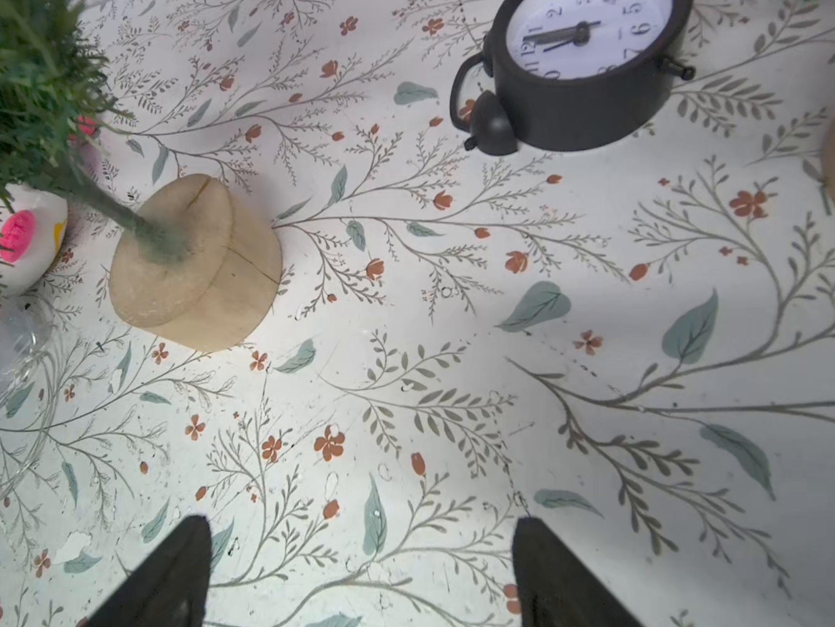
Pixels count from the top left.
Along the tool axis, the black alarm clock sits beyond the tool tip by 17.7 centimeters.
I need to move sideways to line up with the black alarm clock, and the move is 10.8 centimeters to the right.
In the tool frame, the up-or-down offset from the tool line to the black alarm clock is 10.6 centimeters up.
